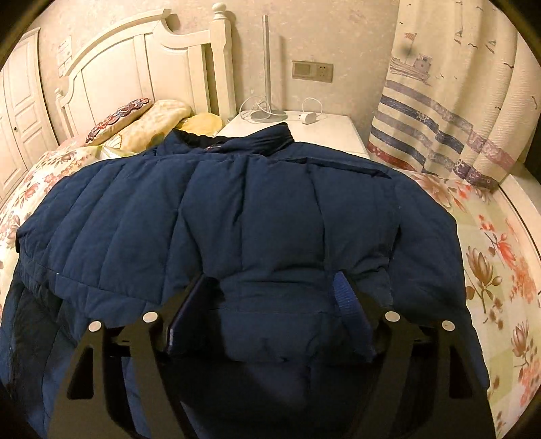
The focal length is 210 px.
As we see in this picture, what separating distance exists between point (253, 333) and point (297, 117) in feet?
2.786

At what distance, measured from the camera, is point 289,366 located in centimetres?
8.1

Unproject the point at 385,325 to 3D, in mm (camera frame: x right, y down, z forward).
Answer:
(41, 37, 61)

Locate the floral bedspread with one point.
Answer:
[500,257]

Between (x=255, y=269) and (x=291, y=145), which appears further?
(x=291, y=145)

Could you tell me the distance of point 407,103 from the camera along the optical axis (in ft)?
1.512

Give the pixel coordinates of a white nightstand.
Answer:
[338,131]

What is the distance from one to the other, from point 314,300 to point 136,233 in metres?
0.116

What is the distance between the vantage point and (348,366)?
0.250ft

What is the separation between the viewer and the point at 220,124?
2.564ft

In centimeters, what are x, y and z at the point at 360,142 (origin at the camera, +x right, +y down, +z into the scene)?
(30.7, -28.1, 63.8)

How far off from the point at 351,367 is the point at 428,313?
0.060 metres

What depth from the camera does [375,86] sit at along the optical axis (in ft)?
2.268

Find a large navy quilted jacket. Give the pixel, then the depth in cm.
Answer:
(236, 210), 12.7 cm

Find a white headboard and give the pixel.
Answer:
(135,57)

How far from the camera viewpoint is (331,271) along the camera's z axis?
112mm

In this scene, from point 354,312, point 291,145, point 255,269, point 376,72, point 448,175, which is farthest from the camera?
point 376,72

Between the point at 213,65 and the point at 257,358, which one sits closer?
the point at 257,358

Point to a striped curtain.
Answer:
(439, 111)

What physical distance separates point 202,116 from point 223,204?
2.894 ft

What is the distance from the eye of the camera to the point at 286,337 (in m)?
0.086

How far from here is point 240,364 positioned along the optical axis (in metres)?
0.081
